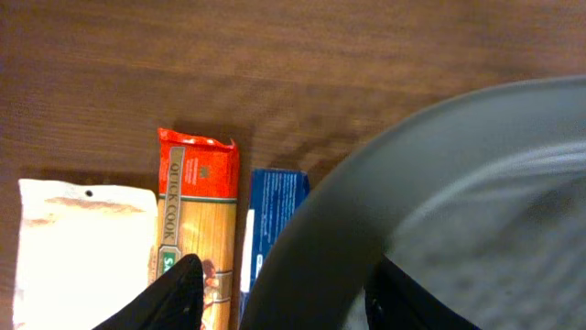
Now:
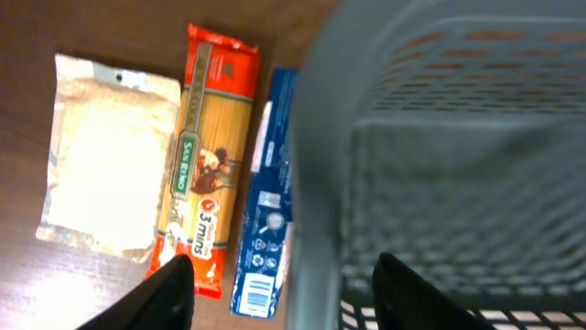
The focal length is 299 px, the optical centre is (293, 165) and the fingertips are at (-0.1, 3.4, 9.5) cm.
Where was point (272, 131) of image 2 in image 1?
[258, 243]
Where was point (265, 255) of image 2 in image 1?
out of view
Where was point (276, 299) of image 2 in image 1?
out of view
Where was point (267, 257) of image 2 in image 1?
out of view
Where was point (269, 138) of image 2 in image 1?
[256, 252]
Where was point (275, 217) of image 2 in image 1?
out of view
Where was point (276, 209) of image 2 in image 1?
out of view
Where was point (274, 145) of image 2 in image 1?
[262, 258]
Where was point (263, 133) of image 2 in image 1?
[248, 246]
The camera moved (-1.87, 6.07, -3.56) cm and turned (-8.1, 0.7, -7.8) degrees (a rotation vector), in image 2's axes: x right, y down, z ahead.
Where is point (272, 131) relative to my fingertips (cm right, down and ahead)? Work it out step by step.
Match in image 1: (258, 243)
Lens distortion: small
Corrected for the turn = (258, 243) rotated by (8.1, -0.7, 7.8) degrees = (248, 194)
Shift in y = 194 - 131 = 63 px
Pixels from centre = 194 - 165 = 29 px
Depth = (focal length * move down - pixels from centre * move ahead) / shift = (299 * 6.07 - 29 * (-3.56)) / 63 = (1814.93 - (-103.24)) / 63 = 1918.17 / 63 = 30.4 cm
Right of the camera = (x - centre x) * depth / focal length = (272 - 293) * 30.4 / 299 = -2.1 cm
Down from the camera = (y - centre y) * depth / focal length = (131 - 165) * 30.4 / 299 = -3.5 cm
From the fingertips = (right, down, depth) - fingertips = (-2.1, -3.5, 30.4) - (-0.1, 3.4, 9.5) = (-2.0, -6.9, 20.9) cm
Between the fingers? no
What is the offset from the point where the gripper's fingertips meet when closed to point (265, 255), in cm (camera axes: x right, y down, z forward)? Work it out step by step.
Match in image 1: out of view, so can't triangulate
Depth by eye: about 31.6 cm
Right of the camera = (x - centre x) * depth / focal length = (265 - 293) * 31.6 / 299 = -3.0 cm
Down from the camera = (y - centre y) * depth / focal length = (255 - 165) * 31.6 / 299 = 9.5 cm
From the fingertips = (right, down, depth) - fingertips = (-3.0, 9.5, 31.6) - (-0.1, 3.4, 9.5) = (-2.9, 6.1, 22.1) cm
Between the fingers? no
